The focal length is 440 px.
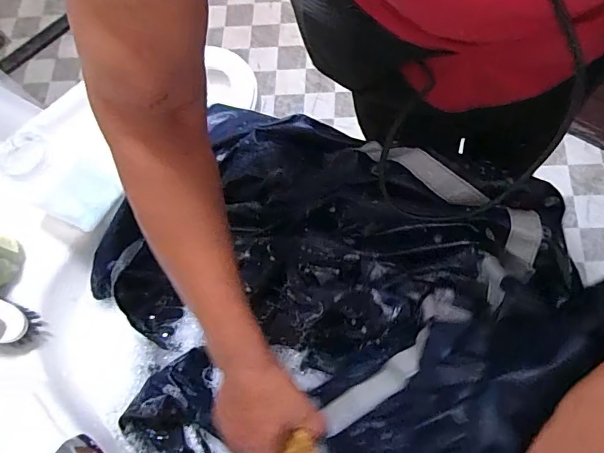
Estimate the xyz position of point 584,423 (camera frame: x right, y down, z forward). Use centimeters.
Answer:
(17.4, 12.1, 24.2)

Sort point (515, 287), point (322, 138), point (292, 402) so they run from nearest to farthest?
point (515, 287), point (292, 402), point (322, 138)

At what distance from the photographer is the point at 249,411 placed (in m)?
0.406

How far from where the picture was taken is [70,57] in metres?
1.881

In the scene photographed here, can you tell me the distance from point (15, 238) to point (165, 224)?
1.016ft

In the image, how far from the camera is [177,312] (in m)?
0.591

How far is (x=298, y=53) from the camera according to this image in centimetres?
169.9

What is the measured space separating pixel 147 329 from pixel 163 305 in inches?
1.36

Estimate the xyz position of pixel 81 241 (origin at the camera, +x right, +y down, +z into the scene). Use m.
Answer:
(-0.259, 0.022, 0.582)

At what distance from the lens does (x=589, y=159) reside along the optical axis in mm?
1300

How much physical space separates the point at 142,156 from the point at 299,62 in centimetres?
145.9

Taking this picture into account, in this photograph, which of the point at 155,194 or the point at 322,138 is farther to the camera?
the point at 322,138

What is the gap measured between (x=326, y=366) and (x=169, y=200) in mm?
273

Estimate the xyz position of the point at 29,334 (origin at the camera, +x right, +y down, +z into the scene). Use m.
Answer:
(-0.294, 0.122, 0.534)

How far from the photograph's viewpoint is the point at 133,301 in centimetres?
56.8

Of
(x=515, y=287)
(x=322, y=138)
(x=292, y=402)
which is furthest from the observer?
(x=322, y=138)

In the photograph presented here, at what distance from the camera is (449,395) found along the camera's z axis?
342 mm

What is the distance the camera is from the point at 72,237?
0.618 metres

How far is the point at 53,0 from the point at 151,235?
6.920ft

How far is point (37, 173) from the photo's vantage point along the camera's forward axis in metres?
0.498

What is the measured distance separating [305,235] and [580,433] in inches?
10.89
